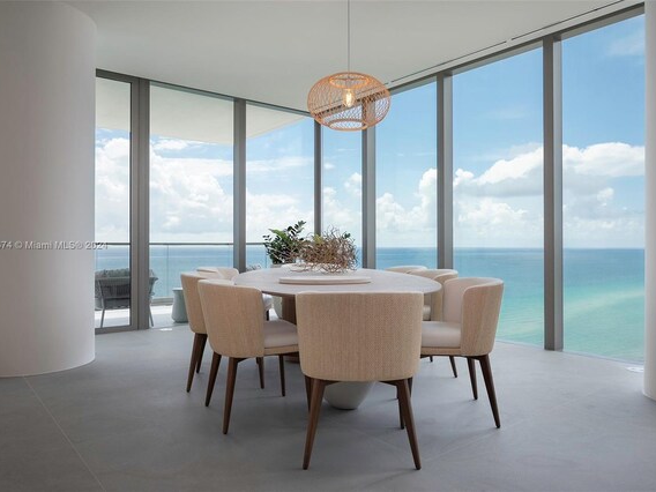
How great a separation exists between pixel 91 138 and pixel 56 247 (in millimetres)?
985

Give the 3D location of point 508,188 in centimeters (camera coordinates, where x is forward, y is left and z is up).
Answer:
(1158, -432, 137)

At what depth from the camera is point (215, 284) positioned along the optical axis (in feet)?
8.03

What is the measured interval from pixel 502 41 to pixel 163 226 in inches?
162

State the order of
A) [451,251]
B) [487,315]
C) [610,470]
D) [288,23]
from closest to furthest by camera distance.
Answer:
[610,470] → [487,315] → [288,23] → [451,251]

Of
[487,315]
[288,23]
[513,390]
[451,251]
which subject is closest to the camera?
[487,315]

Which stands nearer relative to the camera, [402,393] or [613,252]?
[402,393]

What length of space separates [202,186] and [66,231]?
2315 mm

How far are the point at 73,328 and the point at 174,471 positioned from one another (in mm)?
2376

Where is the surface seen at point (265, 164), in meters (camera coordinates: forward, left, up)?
(6.68, 0.87, 1.12)

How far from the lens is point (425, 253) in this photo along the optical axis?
44.6 feet

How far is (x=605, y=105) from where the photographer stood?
10.9 m

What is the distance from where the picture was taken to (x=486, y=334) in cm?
245

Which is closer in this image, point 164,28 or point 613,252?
point 164,28

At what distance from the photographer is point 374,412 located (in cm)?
268

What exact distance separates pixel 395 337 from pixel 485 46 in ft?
12.3

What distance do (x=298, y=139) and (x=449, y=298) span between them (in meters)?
4.55

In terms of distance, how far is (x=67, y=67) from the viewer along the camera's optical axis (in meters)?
3.86

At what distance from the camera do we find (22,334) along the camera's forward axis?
11.9ft

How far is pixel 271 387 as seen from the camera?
326 centimetres

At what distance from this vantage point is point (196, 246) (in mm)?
5976

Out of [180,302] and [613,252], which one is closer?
[180,302]

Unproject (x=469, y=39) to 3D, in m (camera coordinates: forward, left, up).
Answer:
(4.49, -1.31, 1.91)
